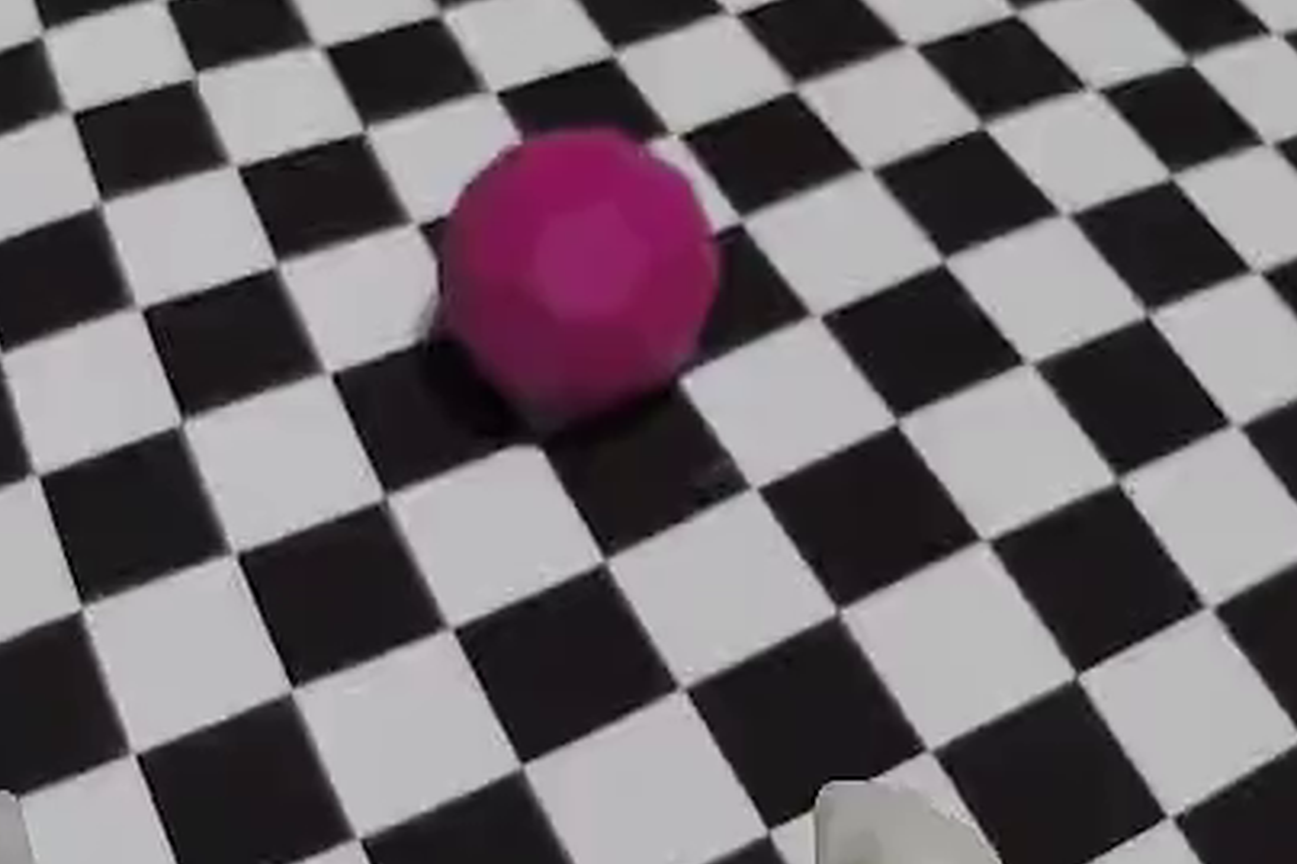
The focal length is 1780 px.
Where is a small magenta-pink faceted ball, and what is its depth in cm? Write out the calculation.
Position in the image: (579, 264)
Endpoints: (455, 332), (702, 209)
Span in pixels = √((702 - 455)² + (332 - 209)²) = 276 px
Physical span ≈ 3.2 cm
Depth = focal length · physical span / span in pixels = 1780 · 3.2 / 276 = 20.6 cm
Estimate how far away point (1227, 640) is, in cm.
20.0
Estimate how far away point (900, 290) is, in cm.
22.9
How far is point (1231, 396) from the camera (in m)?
0.220
